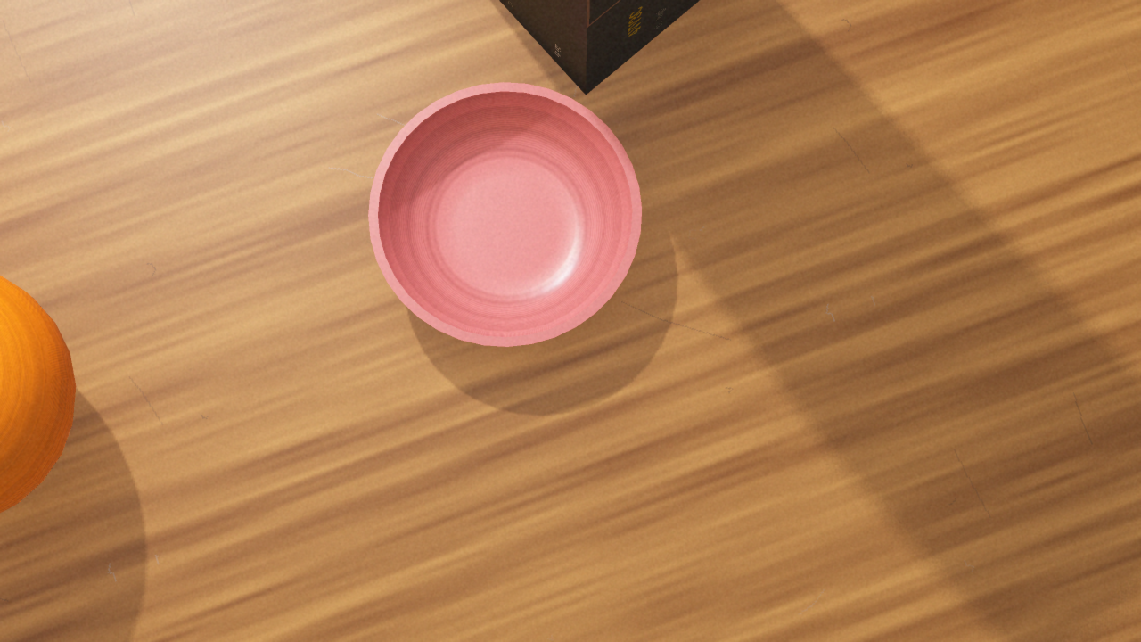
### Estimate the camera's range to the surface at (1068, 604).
I'd estimate 63.7 cm.

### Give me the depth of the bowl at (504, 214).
It's roughly 66.0 cm from the lens.

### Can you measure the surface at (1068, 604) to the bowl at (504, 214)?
~21.5 cm

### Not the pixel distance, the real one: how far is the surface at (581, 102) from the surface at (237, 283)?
12.6 cm

